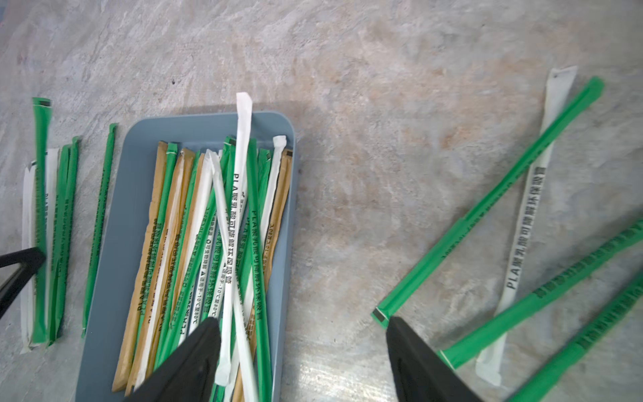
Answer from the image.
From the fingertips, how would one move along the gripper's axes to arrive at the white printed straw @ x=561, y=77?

The fingertips will meet the white printed straw @ x=561, y=77 after a gripper-frame move of 209 mm right, 90 mm up and 148 mm forward.

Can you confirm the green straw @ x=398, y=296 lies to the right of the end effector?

Yes.

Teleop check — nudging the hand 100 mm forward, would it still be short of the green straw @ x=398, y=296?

No.

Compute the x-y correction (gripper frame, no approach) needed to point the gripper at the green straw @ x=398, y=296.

The alignment correction needed for the green straw @ x=398, y=296 in the tool frame is 74 mm right and 60 mm down.

